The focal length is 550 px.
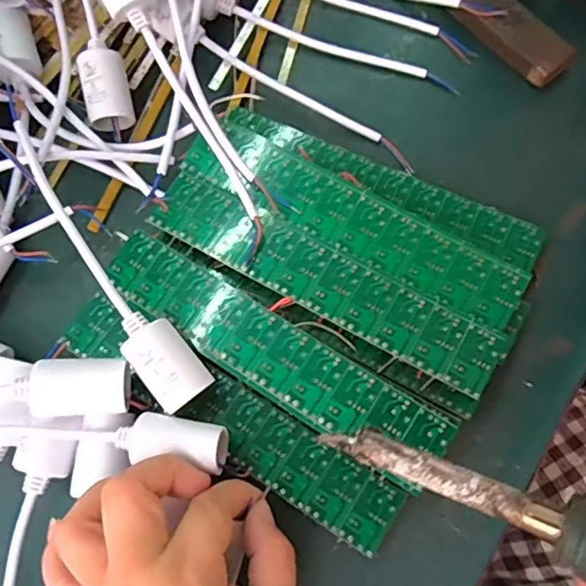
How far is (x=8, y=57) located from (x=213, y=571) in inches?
12.51

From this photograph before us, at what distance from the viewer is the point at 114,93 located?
35.5 cm

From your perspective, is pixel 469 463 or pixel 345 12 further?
pixel 345 12

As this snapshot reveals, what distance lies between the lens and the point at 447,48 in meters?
0.38

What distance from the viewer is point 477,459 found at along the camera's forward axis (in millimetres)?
295

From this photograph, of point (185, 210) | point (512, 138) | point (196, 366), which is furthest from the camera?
point (512, 138)

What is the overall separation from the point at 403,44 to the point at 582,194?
15.7cm

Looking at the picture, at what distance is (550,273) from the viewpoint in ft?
1.07

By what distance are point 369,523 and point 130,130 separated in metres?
0.28

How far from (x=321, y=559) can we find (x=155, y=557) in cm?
9.8

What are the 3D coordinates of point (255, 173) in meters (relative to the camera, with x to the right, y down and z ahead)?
(-0.021, -0.068, 0.319)

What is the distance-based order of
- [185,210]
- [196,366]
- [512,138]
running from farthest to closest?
[512,138] > [185,210] > [196,366]

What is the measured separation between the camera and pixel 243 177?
12.46 inches

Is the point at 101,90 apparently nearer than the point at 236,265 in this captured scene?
No

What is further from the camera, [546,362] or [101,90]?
[101,90]

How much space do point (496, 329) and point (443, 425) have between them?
0.06 meters

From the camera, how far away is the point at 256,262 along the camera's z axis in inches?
12.12

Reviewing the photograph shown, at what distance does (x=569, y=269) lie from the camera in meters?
0.33

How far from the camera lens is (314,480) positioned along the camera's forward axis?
0.29 meters

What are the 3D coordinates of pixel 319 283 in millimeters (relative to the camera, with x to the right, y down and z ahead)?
(15, -5, 302)

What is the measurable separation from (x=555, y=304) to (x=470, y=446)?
0.10 meters

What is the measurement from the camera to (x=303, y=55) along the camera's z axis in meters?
0.38

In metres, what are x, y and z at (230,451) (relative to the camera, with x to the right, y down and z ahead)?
(-0.033, 0.083, 0.292)
